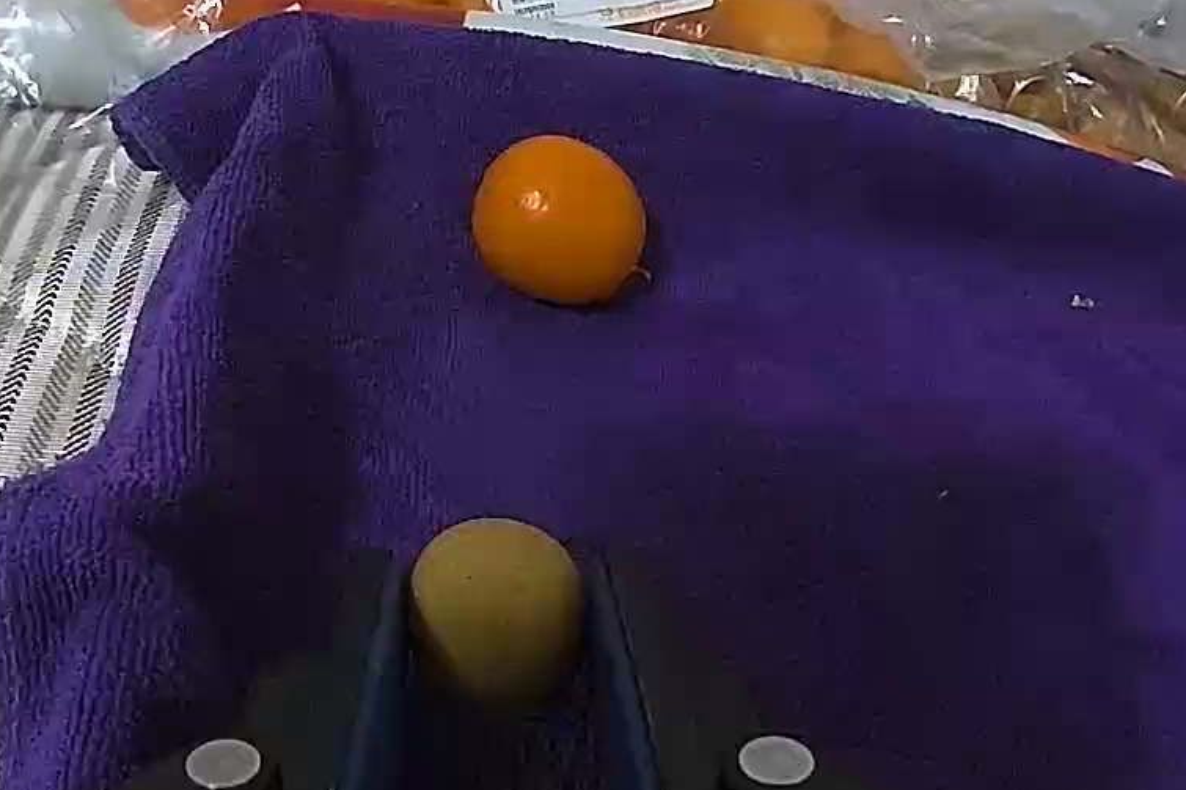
the orange @ column 556, row 211 real width: 33 mm
camera-to-orange @ column 556, row 211 distance: 176 mm
range to the purple towel: 185 mm
